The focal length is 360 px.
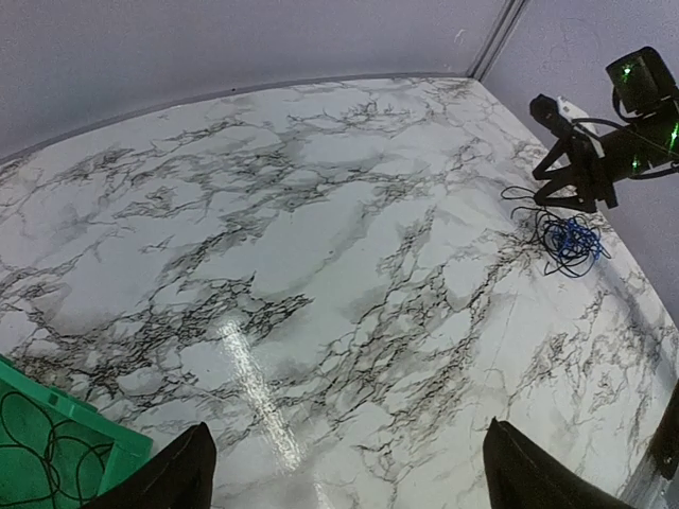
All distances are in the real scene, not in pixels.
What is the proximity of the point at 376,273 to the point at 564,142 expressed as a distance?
0.28 meters

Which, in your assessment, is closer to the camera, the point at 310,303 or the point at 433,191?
the point at 310,303

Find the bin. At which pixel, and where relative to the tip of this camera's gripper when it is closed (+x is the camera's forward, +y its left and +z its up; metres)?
[117,451], offset (0.085, 0.150, -0.070)

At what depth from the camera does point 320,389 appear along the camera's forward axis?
0.28 m

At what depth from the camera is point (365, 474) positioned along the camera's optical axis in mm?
250

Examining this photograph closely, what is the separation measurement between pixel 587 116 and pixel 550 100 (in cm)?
6.8

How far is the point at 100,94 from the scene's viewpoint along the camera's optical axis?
353 millimetres

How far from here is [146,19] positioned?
31.1 centimetres

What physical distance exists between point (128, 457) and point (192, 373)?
0.09 metres

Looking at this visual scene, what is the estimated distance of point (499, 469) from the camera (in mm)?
81

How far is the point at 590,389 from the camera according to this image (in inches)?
13.31

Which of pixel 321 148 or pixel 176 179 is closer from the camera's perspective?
pixel 176 179

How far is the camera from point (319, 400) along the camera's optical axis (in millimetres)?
274

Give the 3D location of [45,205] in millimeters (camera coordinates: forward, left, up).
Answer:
(293, 329, 61)

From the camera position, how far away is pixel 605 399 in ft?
1.10

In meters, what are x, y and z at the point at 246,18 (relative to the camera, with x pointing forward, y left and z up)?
(0.383, 0.130, 0.318)

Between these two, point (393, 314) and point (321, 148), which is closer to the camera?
point (393, 314)

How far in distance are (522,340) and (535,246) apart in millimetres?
147
